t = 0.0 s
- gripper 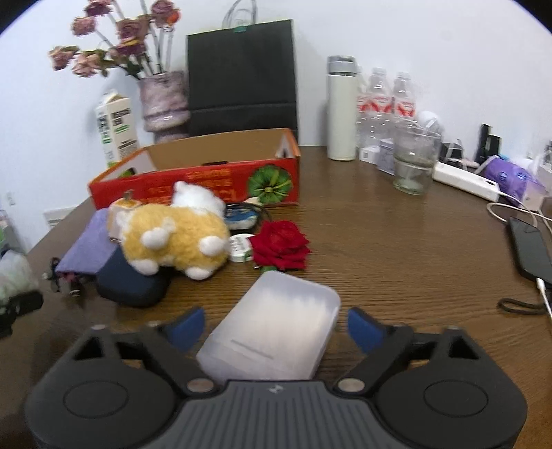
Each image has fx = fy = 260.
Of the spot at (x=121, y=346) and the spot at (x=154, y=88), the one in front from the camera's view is the spot at (x=121, y=346).
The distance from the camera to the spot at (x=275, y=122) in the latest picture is 20 in.
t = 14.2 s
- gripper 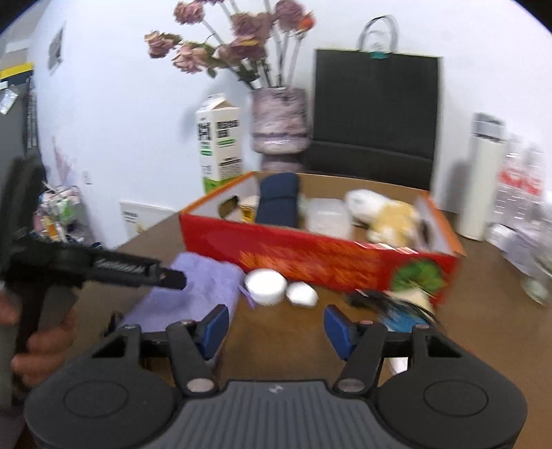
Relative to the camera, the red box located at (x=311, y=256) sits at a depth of 10 in.
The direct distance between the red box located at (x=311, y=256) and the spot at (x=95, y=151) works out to 52 in.
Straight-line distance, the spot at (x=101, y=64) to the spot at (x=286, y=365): 53 in.
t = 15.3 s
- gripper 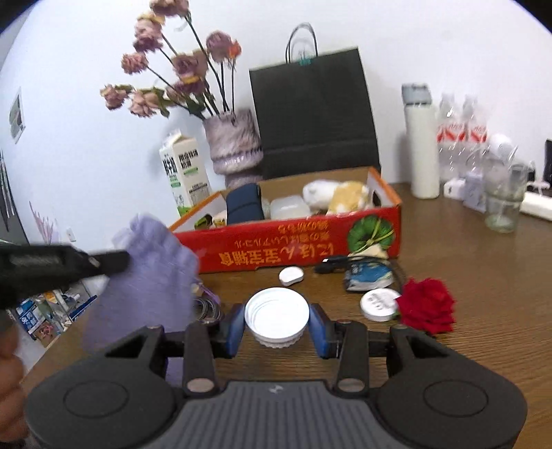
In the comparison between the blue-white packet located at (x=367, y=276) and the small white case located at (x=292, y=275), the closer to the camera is the blue-white packet.
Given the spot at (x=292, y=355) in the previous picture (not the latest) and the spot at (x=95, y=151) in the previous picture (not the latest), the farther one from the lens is the spot at (x=95, y=151) in the previous picture (not the latest).
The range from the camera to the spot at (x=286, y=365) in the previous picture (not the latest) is 8 in.
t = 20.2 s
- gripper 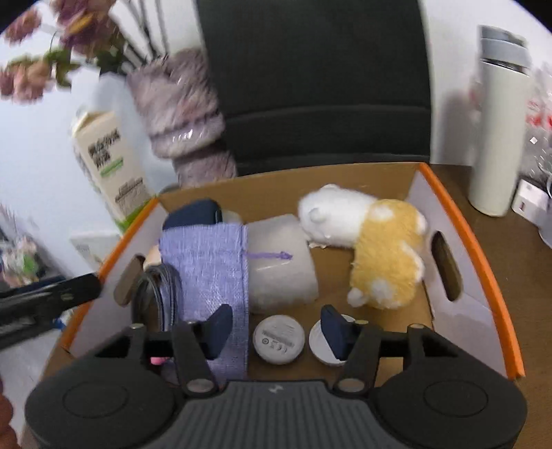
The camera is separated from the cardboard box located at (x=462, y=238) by 7 in.
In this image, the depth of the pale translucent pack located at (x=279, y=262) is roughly 9 in.
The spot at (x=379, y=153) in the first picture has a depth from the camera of 18 in.
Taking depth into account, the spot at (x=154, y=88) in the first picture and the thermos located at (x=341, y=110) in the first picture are 17 in apart.
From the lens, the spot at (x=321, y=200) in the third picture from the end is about 16 in away.
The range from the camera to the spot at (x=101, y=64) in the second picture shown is 29 in.
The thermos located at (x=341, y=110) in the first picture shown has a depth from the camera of 18 in.
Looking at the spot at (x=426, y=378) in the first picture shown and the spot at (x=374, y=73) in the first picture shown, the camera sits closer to the spot at (x=426, y=378) in the first picture shown.
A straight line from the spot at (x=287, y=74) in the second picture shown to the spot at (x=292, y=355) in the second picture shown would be 19 in long.
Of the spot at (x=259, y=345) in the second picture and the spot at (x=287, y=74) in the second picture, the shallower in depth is the spot at (x=259, y=345) in the second picture.
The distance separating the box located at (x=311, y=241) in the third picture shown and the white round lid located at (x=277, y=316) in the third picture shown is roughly 7 in.
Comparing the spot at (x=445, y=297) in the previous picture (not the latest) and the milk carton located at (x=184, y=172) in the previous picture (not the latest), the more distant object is the milk carton located at (x=184, y=172) in the previous picture (not the latest).
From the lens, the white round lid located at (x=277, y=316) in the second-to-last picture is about 5 in away.
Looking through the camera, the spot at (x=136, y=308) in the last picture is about 9 in away.
